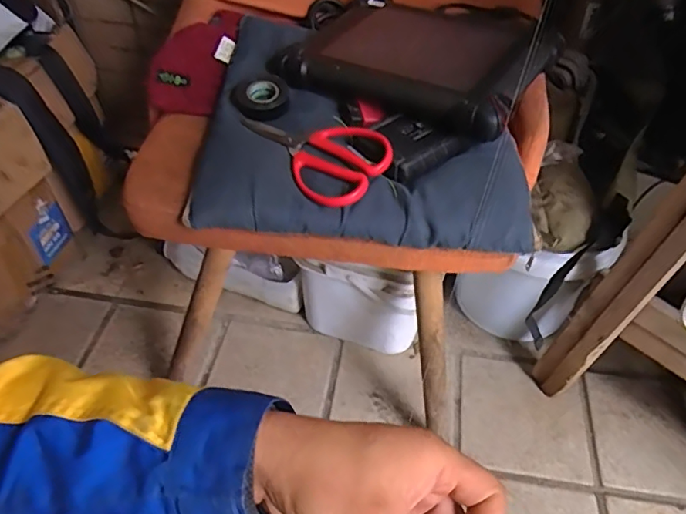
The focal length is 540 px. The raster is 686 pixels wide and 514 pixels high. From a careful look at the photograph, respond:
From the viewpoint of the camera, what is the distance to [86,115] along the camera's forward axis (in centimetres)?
101.2

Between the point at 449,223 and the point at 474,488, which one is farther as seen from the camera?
the point at 449,223

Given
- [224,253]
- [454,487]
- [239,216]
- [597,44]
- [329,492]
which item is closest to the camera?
[329,492]

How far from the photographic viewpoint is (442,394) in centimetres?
76.0

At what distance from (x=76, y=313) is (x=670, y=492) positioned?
103.7 centimetres

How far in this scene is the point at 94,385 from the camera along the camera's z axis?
1.018ft

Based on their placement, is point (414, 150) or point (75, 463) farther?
point (414, 150)

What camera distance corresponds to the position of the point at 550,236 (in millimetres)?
755

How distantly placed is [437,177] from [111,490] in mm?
423

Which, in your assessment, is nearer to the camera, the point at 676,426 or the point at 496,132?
the point at 496,132

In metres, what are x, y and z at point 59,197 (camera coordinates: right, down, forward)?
(-0.534, -0.111, 1.020)

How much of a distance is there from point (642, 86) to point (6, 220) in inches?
46.26

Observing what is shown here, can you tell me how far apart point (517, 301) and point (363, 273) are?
29.6 cm

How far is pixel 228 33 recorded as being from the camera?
722 mm

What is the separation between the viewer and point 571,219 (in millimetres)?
745

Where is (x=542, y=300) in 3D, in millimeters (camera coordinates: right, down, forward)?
(290, 63, 769)

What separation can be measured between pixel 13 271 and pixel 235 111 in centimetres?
57.5

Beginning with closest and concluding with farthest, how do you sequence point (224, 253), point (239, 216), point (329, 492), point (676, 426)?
point (329, 492)
point (239, 216)
point (224, 253)
point (676, 426)

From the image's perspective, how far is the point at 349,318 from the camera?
2.905ft

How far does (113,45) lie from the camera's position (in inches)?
44.18

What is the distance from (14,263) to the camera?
0.94 metres

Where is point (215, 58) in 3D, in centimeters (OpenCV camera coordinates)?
(-16.5, -25.8, 70.4)

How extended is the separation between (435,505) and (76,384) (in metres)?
0.22
